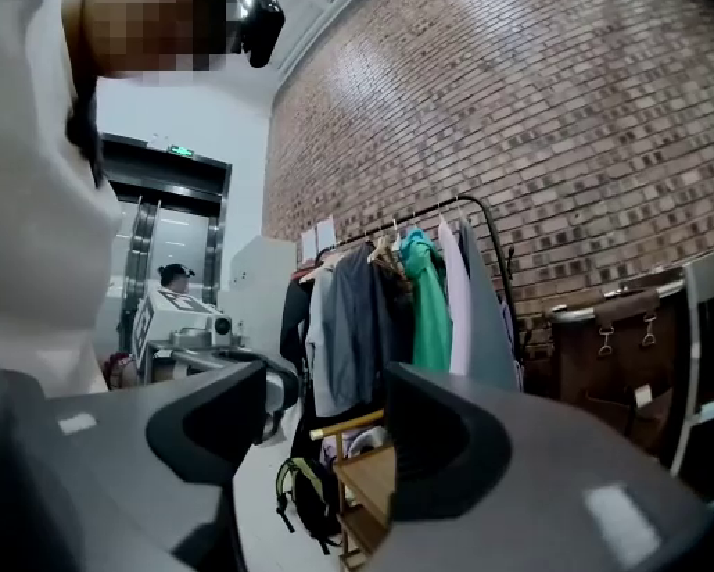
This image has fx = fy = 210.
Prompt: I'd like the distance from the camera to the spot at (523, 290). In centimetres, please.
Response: Somewhere near 78.2 centimetres.

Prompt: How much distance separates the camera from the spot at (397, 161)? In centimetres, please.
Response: Roughly 118.3 centimetres from the viewpoint.

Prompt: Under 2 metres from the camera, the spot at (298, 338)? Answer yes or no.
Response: yes

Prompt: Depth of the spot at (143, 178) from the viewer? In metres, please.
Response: The spot at (143, 178) sits about 1.575 metres away.

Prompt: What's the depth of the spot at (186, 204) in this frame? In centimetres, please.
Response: It's about 198.0 centimetres away.

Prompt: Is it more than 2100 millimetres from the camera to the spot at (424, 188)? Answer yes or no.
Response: no

